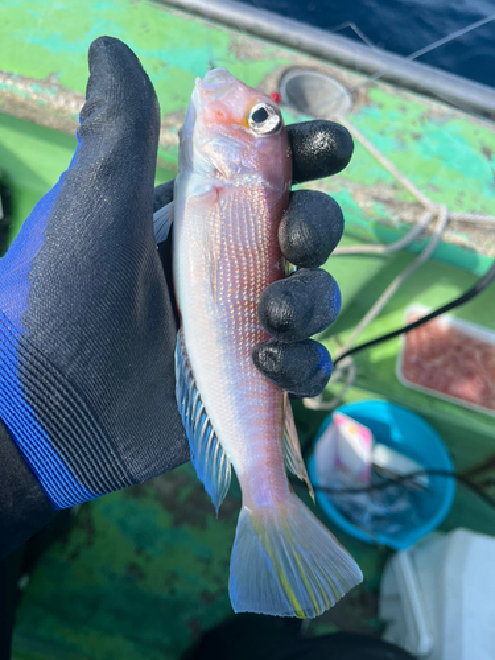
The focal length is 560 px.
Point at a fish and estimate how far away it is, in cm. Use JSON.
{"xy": [226, 342], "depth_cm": 24.1}
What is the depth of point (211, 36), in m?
0.346
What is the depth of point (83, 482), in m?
0.232
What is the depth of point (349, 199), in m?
0.304
